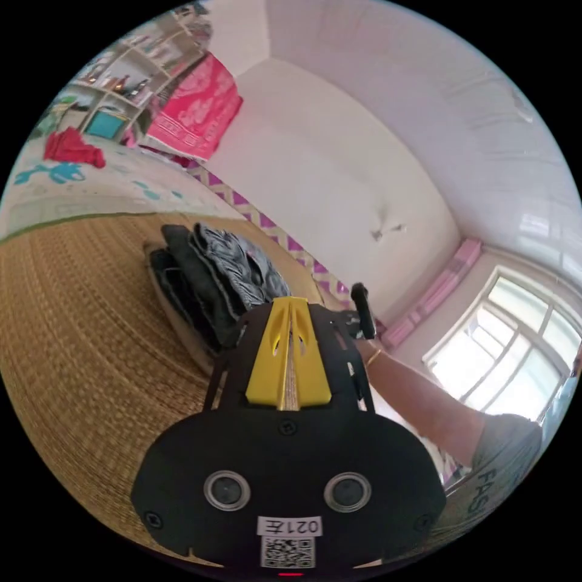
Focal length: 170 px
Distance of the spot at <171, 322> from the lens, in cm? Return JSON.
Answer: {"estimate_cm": 39.0}
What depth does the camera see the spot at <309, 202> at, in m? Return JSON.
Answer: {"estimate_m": 2.792}
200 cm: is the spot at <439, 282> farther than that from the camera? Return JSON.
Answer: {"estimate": true}
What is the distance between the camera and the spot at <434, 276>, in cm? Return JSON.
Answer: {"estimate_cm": 323.2}
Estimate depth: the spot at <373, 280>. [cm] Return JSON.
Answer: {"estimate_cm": 336.0}
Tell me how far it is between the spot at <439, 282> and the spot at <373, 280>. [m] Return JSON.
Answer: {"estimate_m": 1.608}
